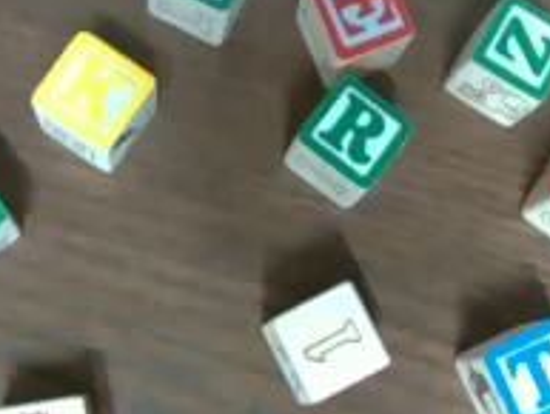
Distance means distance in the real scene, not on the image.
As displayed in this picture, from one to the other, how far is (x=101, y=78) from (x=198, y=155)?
0.048 metres

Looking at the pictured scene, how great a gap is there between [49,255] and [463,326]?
0.149 metres

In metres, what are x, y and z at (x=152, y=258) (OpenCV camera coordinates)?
(-0.043, 0.018, 0.325)

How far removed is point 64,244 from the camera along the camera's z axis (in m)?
0.321

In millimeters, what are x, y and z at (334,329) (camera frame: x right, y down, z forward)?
(19, 40, 297)

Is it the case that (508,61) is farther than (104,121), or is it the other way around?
(508,61)

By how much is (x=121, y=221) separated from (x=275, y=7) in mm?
98

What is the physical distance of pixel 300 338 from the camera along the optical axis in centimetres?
29.5

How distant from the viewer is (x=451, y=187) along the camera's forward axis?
1.131 ft

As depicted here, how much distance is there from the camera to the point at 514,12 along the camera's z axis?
0.329 m

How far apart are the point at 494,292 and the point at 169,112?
0.134 m

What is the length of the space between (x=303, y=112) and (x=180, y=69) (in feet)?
0.154

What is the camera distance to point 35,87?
1.088 ft

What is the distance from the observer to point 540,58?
0.326 m

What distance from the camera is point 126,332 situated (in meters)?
0.318

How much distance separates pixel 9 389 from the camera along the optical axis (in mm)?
309

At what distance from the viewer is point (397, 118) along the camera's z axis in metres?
0.315

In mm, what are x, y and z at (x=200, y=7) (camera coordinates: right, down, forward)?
(-25, -66, 318)

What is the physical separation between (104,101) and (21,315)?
79 millimetres
